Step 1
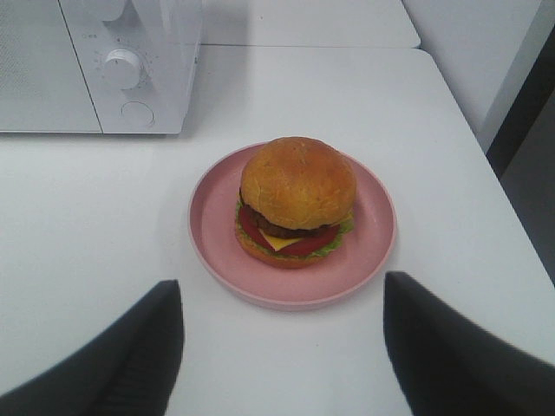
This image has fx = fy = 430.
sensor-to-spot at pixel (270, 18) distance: 77.6 cm
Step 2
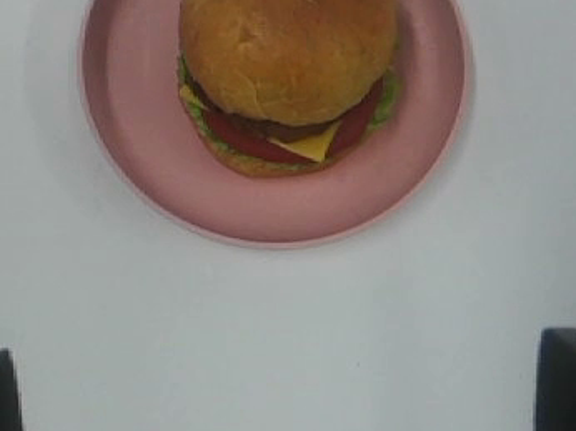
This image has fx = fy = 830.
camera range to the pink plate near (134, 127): 44.0 cm
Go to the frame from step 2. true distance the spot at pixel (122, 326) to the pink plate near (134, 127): 10.5 cm
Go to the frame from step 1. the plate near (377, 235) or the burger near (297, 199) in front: the burger
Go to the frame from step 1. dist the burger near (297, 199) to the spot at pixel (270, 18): 52.6 cm
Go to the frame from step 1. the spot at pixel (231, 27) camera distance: 74.8 cm
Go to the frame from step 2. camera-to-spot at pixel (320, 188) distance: 43.8 cm
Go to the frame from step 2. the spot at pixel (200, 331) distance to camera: 42.3 cm
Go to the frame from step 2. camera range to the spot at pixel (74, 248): 43.0 cm
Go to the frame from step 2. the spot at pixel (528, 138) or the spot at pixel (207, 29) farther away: the spot at pixel (528, 138)
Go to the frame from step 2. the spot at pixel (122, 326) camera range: 42.2 cm
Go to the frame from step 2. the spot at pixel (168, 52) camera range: 45.2 cm
